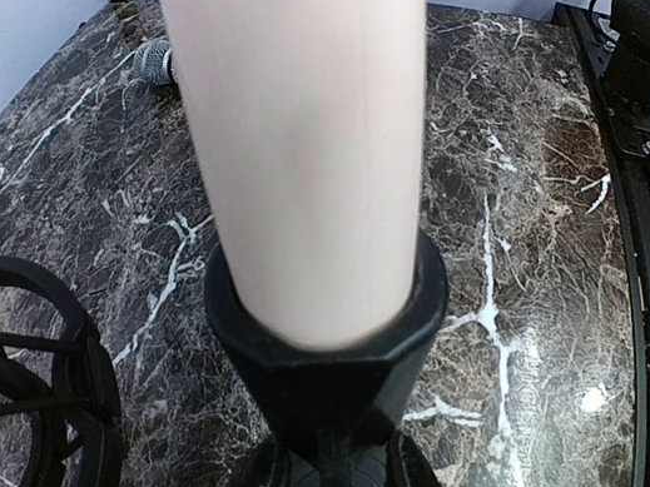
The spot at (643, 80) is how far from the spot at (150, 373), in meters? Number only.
0.484

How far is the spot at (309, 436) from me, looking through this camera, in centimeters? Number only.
7.5

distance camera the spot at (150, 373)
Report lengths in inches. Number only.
10.1

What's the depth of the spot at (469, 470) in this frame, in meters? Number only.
0.212

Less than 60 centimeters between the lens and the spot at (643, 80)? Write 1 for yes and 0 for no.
1

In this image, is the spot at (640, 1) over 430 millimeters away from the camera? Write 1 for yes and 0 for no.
0

